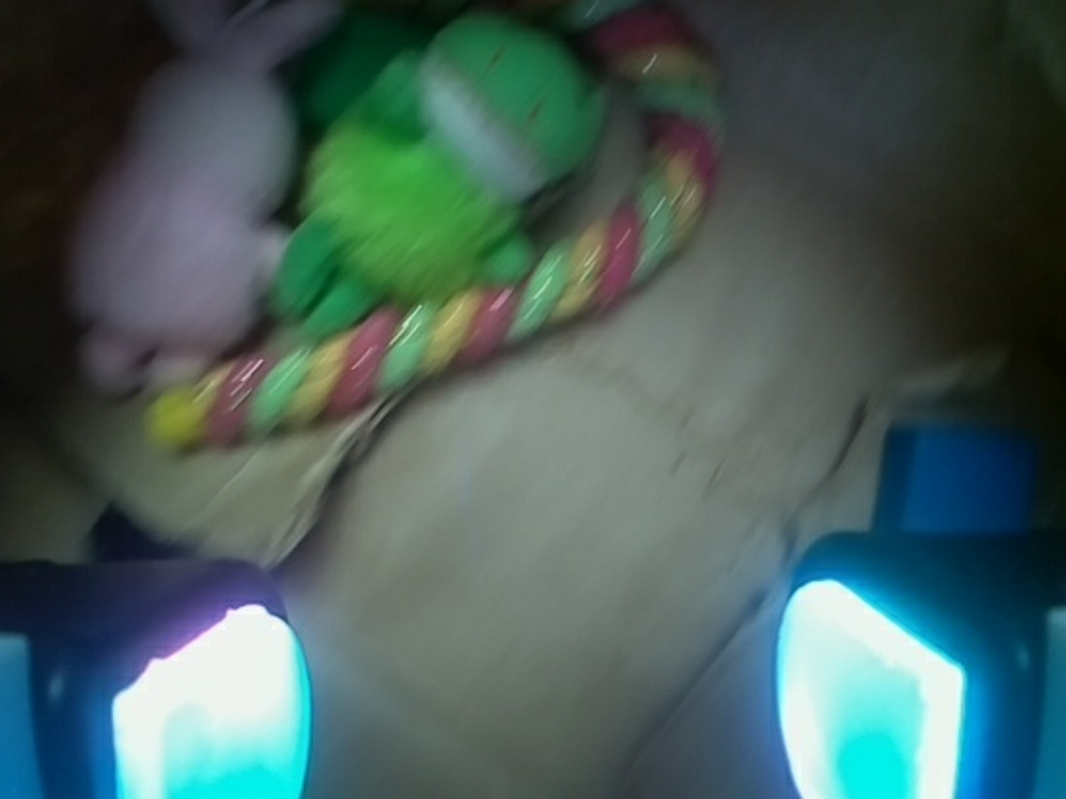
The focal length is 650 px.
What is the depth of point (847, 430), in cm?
16.7
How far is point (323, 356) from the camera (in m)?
0.15
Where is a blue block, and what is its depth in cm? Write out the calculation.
Position in the image: (954, 477)
Opposite edges: (883, 474), (1034, 485)
Span in the image = √((1034 − 883)² + (485 − 474)²) = 151 px
Physical span ≈ 3.4 cm
Depth = focal length × physical span ÷ span in the image = 650 × 3.4 ÷ 151 = 14.6 cm
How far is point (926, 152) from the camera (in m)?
0.15
